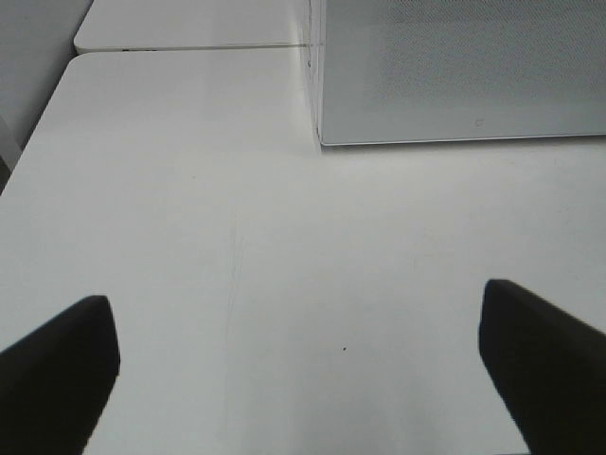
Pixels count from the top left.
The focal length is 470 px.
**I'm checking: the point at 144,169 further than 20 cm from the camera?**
yes

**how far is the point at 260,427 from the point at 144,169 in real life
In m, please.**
0.309 m

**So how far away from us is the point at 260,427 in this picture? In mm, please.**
342 mm

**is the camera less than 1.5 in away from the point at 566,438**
no

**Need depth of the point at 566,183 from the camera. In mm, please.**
502 mm

